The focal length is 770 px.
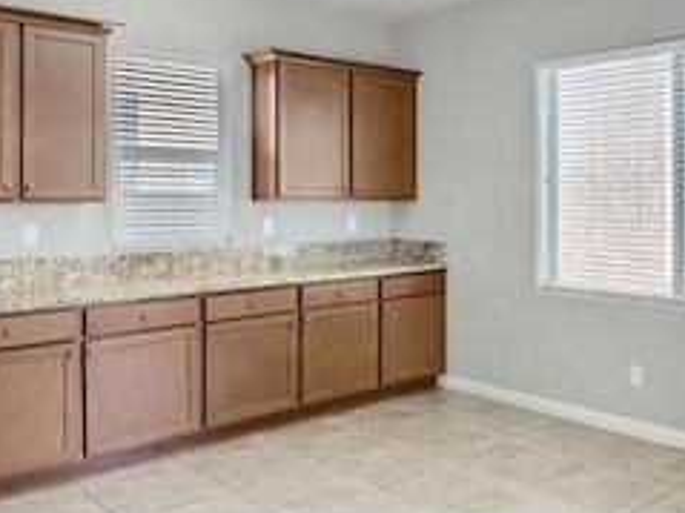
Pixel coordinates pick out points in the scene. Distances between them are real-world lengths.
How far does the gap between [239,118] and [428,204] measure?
146 centimetres

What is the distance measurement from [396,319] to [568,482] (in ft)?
6.06

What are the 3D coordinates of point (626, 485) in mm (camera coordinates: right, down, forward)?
(1352, 1075, 3534)

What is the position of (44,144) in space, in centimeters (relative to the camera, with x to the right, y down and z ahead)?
(-145, -58, 415)

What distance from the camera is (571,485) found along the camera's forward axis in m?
3.58

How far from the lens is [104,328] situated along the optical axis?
407cm

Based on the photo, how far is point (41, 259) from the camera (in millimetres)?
4410

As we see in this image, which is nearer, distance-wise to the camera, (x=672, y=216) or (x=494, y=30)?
(x=672, y=216)

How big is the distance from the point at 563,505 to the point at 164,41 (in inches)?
135

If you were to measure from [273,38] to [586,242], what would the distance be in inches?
97.0

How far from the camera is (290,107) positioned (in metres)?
4.99

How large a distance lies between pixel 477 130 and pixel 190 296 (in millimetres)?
2143

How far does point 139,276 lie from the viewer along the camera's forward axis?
15.4 feet

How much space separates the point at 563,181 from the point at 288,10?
2.21 m

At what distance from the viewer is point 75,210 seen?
4498 millimetres

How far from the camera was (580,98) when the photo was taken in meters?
4.44

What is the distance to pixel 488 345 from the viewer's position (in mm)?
5122

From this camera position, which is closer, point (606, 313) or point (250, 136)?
point (606, 313)

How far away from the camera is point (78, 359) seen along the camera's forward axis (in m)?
4.01

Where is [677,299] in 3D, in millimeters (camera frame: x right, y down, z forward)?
(1831, 233, 3954)

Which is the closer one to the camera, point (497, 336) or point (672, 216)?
point (672, 216)
